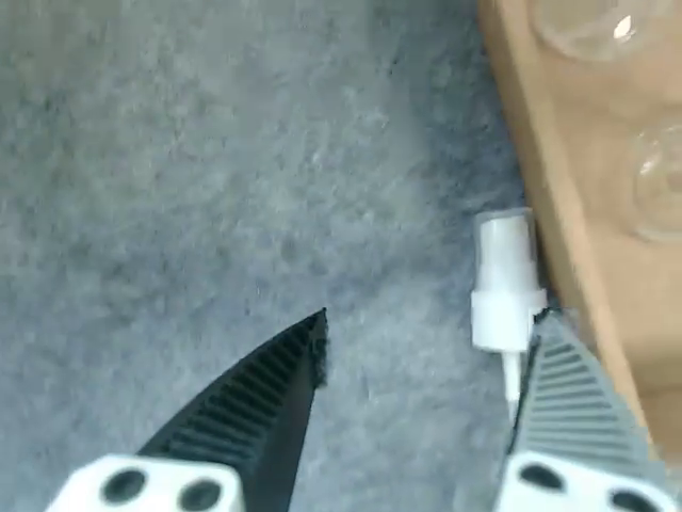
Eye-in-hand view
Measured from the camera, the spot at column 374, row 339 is 16.9 cm away.
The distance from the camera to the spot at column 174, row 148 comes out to 17.4 cm.
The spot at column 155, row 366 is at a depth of 18.6 cm.
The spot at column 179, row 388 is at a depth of 18.5 cm.
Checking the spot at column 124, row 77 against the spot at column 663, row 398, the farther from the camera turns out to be the spot at column 124, row 77.
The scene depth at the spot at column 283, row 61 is 16.4 cm.
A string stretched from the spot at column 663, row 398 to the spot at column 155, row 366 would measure 17.4 cm.
